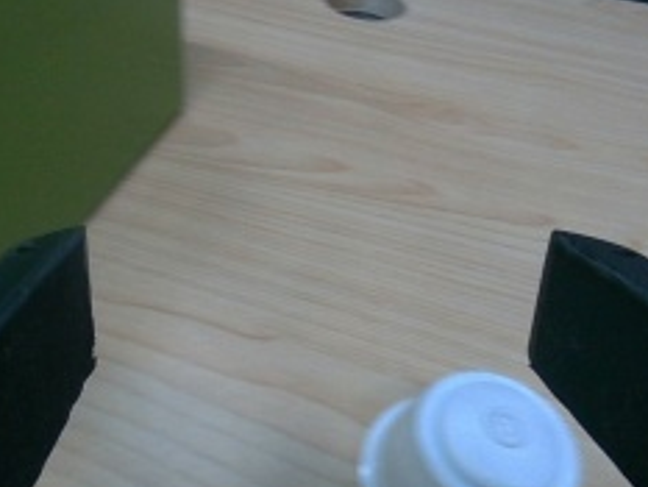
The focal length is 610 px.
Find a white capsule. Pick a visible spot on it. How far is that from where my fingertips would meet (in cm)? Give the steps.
Where the fingertips would meet: pixel (299, 274), depth: about 11.2 cm
White capsule: pixel (474, 471), depth: about 13.2 cm
Forward = object depth - fingertip depth = 13.2 - 11.2 = 2.0 cm
Right of the fingertips: about 4.0 cm
Down from the fingertips: about 4.5 cm
Straight-line distance = sqrt(forward^2 + right^2 + down^2) = sqrt(2.0^2 + 4.0^2 + 4.5^2) = 6.3 cm
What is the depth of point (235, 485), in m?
0.158
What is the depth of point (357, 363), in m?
0.186
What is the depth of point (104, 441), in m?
0.164
